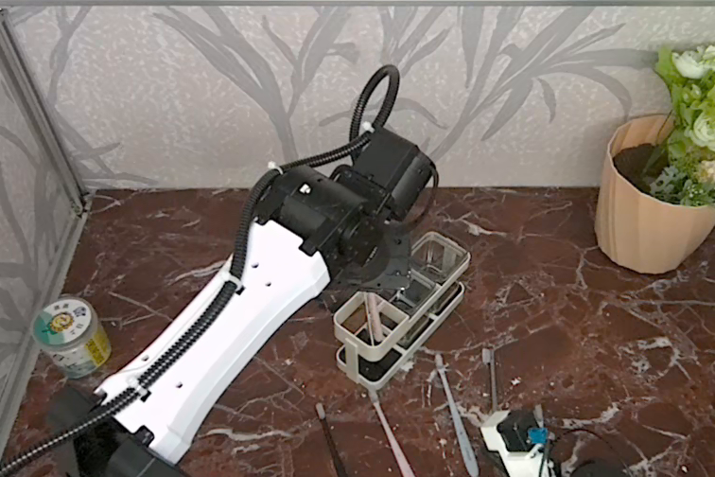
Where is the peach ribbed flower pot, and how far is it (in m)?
(636, 226), 1.022 m
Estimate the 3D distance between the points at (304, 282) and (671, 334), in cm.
73.4
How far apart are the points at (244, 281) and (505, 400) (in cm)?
57.7
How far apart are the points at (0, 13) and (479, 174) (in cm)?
78.8
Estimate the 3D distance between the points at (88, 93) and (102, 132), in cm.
7.9
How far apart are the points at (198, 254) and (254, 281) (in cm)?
68.8
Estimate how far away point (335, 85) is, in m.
1.112
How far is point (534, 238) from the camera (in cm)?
117.3
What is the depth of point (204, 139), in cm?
118.4
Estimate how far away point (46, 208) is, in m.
1.194
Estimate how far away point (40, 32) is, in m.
1.024
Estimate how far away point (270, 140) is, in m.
1.186
